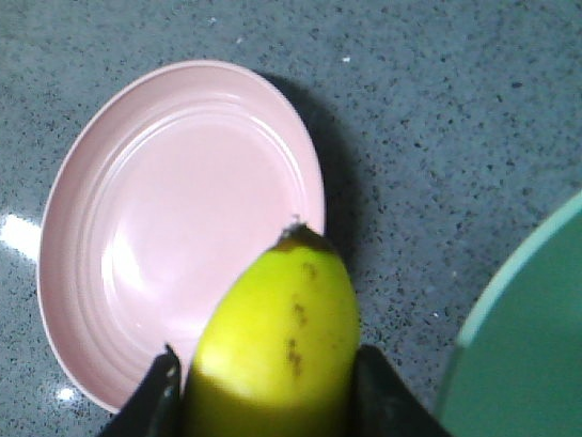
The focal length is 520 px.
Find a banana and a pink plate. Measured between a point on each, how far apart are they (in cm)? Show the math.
Banana: at (267, 384), depth ≈ 9.0 cm
Pink plate: at (184, 178), depth ≈ 31.5 cm
Offset across the image ≈ 7.6 cm
Depth offset = 31.5 - 9.0 = 22.5 cm
Straight-line distance = √(offset across the image² + depth offset²) = √(7.6² + 22.5²) = 23.7 cm
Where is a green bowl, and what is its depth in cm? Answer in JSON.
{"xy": [509, 403], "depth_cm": 15.0}
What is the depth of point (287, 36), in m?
0.30
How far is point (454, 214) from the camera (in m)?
0.23
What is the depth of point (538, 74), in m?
0.23
